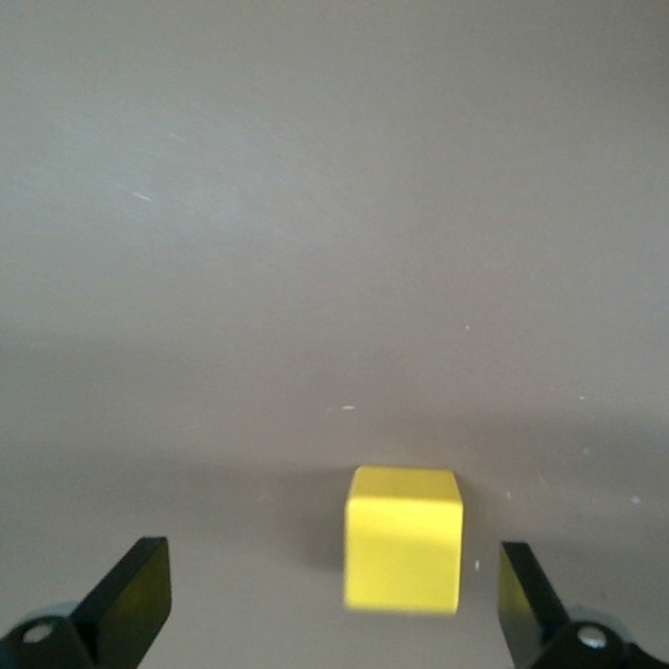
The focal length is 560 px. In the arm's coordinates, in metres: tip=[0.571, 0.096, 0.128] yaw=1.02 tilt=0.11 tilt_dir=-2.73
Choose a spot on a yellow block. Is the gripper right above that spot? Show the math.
Yellow block: pixel (404, 515)
Where the gripper would land: (374, 453)
Gap right in the picture ≈ 0.016 m
Gap up in the picture ≈ -0.017 m
Picture right, in the arm's axes = (cos(yaw), sin(yaw)) = (cos(1.02), sin(1.02)) = (0.523, 0.852)
Picture up, in the arm's axes = (-sin(yaw), cos(yaw)) = (-0.852, 0.523)
Move = gap right × picture right + gap up × picture up = 0.016 × (0.523, 0.852) + (-0.017) × (-0.852, 0.523) = (0.023, 0.005) m
Target = tip + move = (0.571, 0.096) + (0.023, 0.005) = (0.594, 0.101) m
Distance to move = √(0.023² + 0.005²) = 0.024 m
Lined up (within 0.02 m)? 0.024 ≥ 0.02, so no
